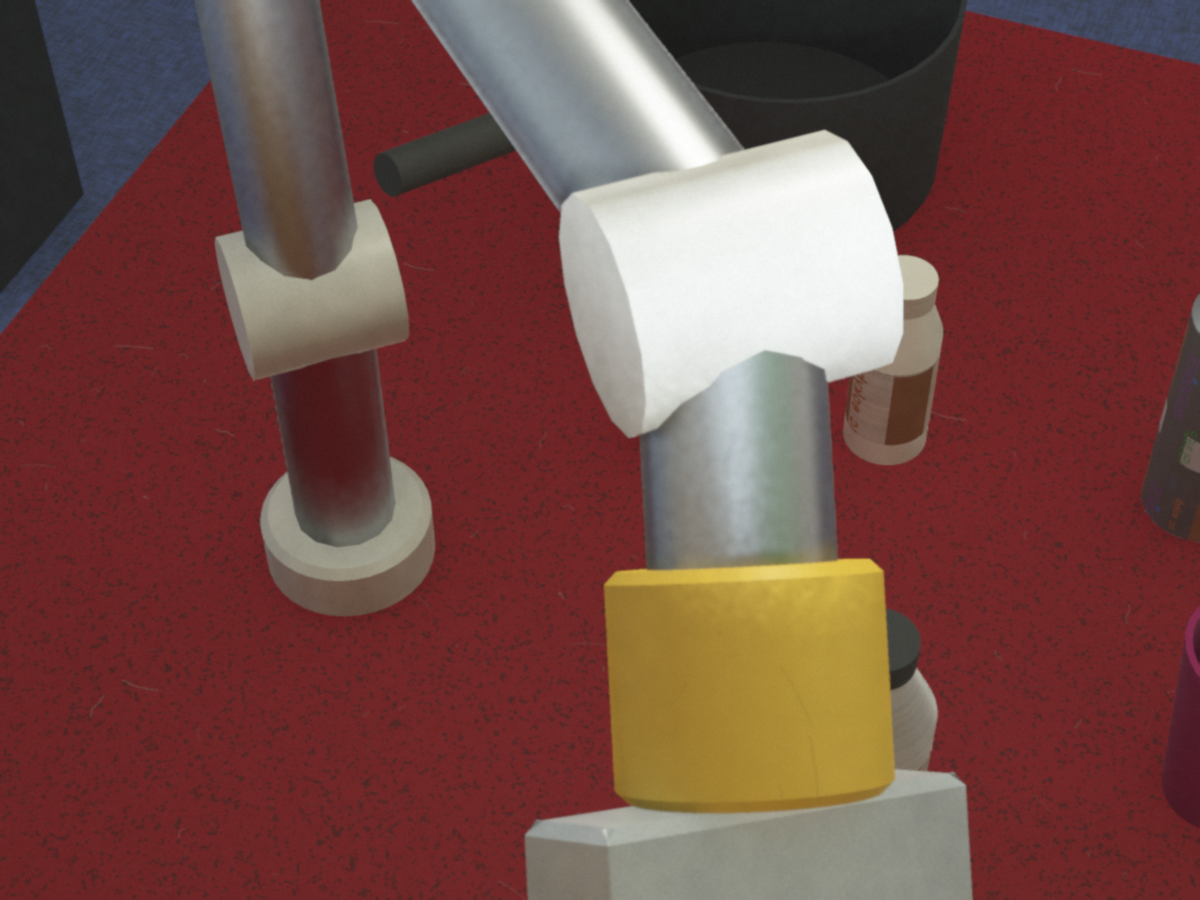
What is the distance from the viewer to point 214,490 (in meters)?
1.057

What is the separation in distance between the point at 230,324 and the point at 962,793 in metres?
0.676

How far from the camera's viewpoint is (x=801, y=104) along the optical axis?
1.074m

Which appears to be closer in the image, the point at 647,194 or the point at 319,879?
the point at 647,194

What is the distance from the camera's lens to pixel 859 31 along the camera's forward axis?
1257 millimetres

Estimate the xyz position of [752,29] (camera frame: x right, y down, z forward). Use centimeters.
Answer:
(9.2, -25.4, 127.8)

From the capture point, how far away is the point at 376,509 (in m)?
0.978

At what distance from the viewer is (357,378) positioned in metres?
0.912

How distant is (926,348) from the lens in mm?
1008

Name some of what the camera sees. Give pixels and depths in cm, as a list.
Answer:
- bottle [903, 385]: 102.1 cm

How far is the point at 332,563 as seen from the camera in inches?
38.61

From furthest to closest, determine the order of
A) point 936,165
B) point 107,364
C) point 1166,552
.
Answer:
point 936,165 > point 107,364 > point 1166,552

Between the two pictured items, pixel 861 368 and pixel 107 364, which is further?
pixel 107 364

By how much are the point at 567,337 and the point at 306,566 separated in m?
0.219

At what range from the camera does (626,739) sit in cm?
50.7

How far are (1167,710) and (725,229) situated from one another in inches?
21.58

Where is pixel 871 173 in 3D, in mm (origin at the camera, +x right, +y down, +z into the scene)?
(144, -147, 1127)

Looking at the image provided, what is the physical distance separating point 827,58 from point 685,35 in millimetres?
87
